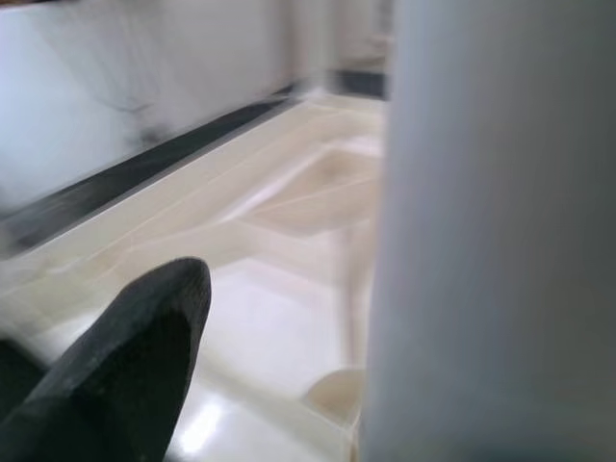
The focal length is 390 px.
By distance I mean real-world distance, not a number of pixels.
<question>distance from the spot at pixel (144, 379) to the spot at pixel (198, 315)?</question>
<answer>22 mm</answer>
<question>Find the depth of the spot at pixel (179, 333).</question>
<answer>76 mm</answer>
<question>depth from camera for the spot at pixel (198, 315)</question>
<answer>87 mm</answer>
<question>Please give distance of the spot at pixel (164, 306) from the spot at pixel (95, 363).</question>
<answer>16 mm</answer>
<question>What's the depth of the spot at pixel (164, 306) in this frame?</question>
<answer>74 mm</answer>
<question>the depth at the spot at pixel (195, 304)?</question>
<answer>85 mm</answer>
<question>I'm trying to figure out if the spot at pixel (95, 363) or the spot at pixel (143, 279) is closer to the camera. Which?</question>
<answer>the spot at pixel (95, 363)</answer>
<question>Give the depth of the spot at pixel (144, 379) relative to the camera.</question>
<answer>66 mm</answer>
